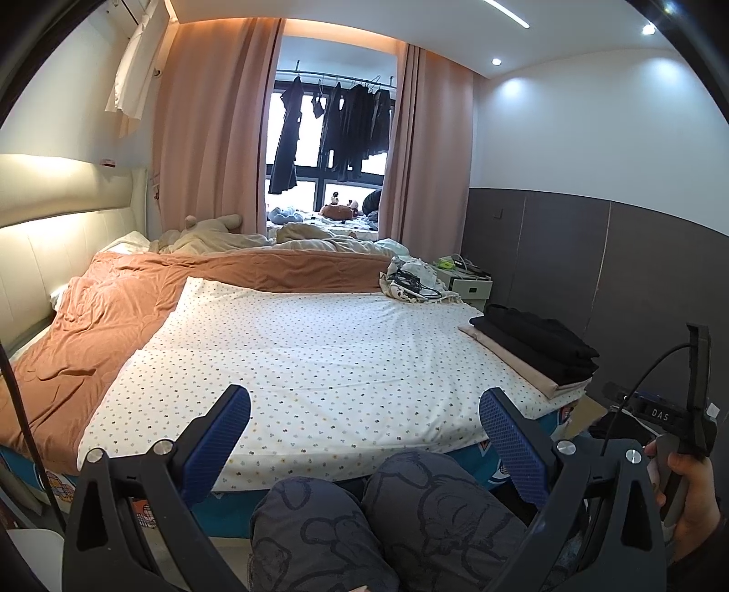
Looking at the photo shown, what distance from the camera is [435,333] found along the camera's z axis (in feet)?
2.65

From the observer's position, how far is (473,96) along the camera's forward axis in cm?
195.3

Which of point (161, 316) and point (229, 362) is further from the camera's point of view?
point (161, 316)

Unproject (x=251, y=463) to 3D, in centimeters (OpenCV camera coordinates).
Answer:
(-14.8, 21.1, 30.9)

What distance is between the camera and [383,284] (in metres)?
1.23

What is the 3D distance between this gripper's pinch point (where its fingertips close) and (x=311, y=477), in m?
0.30

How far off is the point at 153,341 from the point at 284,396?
0.39 m

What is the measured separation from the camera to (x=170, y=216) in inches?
60.61

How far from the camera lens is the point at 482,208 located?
2.07m

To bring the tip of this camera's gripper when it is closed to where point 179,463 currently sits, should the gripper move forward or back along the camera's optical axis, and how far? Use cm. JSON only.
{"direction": "back", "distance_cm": 7.0}

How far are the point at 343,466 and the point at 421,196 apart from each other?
2.05 meters

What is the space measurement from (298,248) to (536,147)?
1783 mm

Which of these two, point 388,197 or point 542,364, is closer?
point 542,364

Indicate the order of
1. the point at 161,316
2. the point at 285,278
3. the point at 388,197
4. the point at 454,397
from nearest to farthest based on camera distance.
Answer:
the point at 454,397, the point at 161,316, the point at 285,278, the point at 388,197

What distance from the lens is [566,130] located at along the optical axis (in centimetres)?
117.2

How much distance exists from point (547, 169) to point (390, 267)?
4.420 feet

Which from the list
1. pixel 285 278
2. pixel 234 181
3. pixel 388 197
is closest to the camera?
pixel 285 278

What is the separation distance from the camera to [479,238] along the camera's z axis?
84.55 inches

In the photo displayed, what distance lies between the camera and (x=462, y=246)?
7.727 ft

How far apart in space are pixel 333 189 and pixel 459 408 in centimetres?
268.8

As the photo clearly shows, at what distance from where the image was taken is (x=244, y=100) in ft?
4.54

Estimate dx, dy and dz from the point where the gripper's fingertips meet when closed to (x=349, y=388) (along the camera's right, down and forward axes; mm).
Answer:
(-24, 117, 371)

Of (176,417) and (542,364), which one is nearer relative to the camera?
(176,417)

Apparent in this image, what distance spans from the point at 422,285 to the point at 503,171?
1.41m

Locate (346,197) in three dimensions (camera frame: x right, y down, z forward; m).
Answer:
(-0.164, -1.143, 2.781)

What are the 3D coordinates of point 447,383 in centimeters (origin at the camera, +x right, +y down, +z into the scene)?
(17.7, 16.0, 54.7)

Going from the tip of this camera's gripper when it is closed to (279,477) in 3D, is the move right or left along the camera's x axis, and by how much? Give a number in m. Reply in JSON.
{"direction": "left", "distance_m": 0.115}
